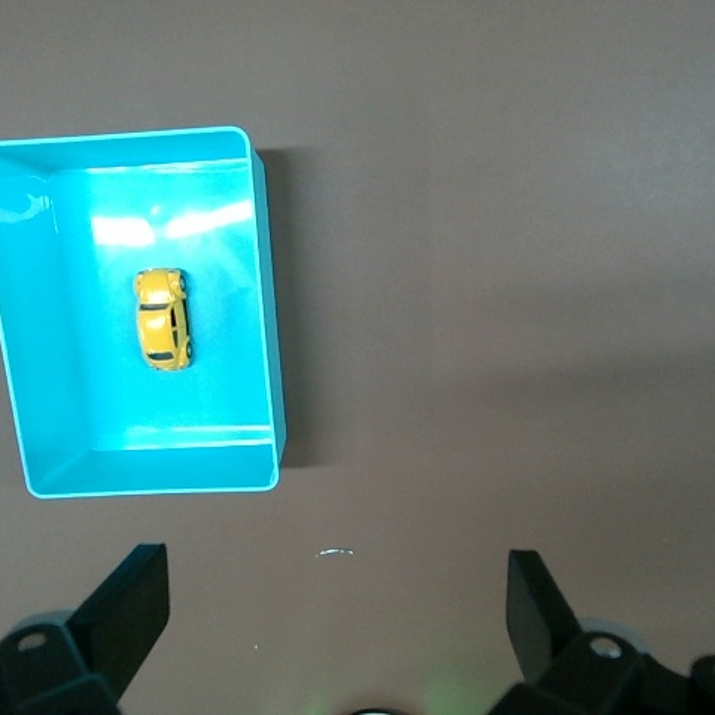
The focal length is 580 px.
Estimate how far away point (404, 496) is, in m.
0.64
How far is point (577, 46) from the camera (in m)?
0.55
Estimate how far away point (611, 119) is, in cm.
56.1
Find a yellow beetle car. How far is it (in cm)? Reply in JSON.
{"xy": [164, 335], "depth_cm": 57.2}
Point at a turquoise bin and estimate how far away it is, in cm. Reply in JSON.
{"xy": [78, 212], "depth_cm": 58.7}
